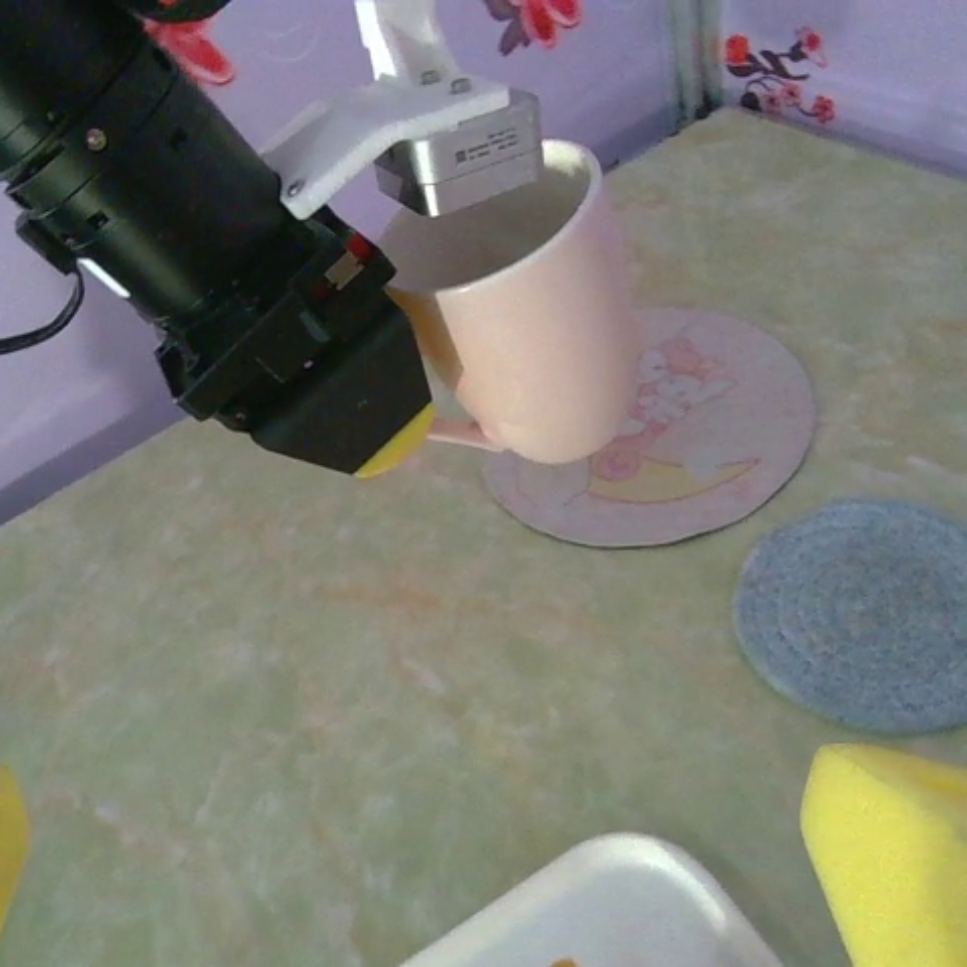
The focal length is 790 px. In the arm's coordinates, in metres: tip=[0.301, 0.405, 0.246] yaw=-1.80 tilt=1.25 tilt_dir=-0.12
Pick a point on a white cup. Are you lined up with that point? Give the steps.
White cup: at (510, 287)
Spot straight below the gripper: below the picture
Error right in the picture ≈ 0.022 m
Error up in the picture ≈ 0.170 m
Picture right, in the arm's axes = (cos(yaw), sin(yaw)) = (cos(-1.80), sin(-1.80)) = (-0.227, -0.974)
Picture up, in the arm's axes = (-sin(yaw), cos(yaw)) = (0.974, -0.227)
Move = error right × picture right + error up × picture up = 0.022 × (-0.227, -0.974) + 0.170 × (0.974, -0.227) = (0.161, -0.060) m
Target = tip + move = (0.301, 0.405) + (0.161, -0.060) = (0.462, 0.345) m
Distance to move = √(0.161² + (-0.060)²) = 0.172 m
Lined up (within 0.02 m)? 0.172 ≥ 0.02, so no
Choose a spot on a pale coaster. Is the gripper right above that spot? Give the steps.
Pale coaster: at (718, 432)
Spot straight below the gripper: below the picture
Error right in the picture ≈ 0.102 m
Error up in the picture ≈ 0.268 m
Picture right, in the arm's axes = (cos(yaw), sin(yaw)) = (cos(-1.80), sin(-1.80)) = (-0.227, -0.974)
Picture up, in the arm's axes = (-sin(yaw), cos(yaw)) = (0.974, -0.227)
Move = error right × picture right + error up × picture up = 0.102 × (-0.227, -0.974) + 0.268 × (0.974, -0.227) = (0.238, -0.160) m
Target = tip + move = (0.301, 0.405) + (0.238, -0.160) = (0.539, 0.245) m
Distance to move = √(0.238² + (-0.160)²) = 0.287 m
Lined up (within 0.02 m)? 0.287 ≥ 0.02, so no
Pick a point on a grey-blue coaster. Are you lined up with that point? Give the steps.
Grey-blue coaster: at (879, 613)
Spot straight below the gripper: below the picture
Error right in the picture ≈ 0.131 m
Error up in the picture ≈ 0.148 m
Picture right, in the arm's axes = (cos(yaw), sin(yaw)) = (cos(-1.80), sin(-1.80)) = (-0.227, -0.974)
Picture up, in the arm's axes = (-sin(yaw), cos(yaw)) = (0.974, -0.227)
Move = error right × picture right + error up × picture up = 0.131 × (-0.227, -0.974) + 0.148 × (0.974, -0.227) = (0.114, -0.161) m
Target = tip + move = (0.301, 0.405) + (0.114, -0.161) = (0.415, 0.244) m
Distance to move = √(0.114² + (-0.161)²) = 0.197 m
Lined up (within 0.02 m)? 0.197 ≥ 0.02, so no
